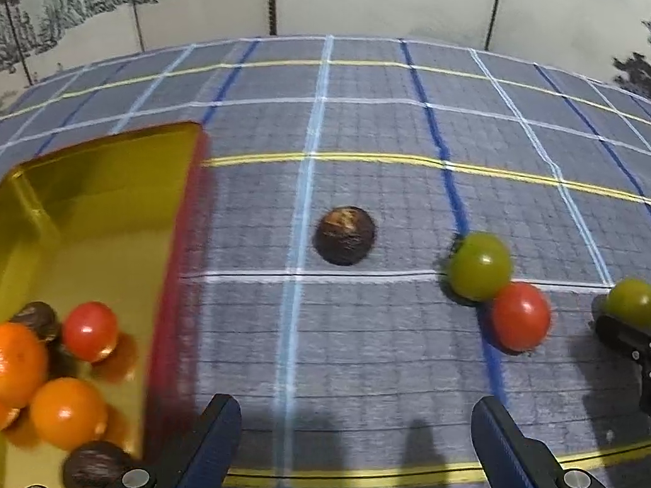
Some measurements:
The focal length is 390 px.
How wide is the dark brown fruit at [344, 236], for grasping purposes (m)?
roughly 0.032 metres

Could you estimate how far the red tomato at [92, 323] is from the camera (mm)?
160 millimetres from the camera.

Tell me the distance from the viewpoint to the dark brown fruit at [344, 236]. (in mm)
That's 208 millimetres.

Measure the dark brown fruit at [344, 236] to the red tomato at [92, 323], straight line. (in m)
Looks like 0.141 metres.

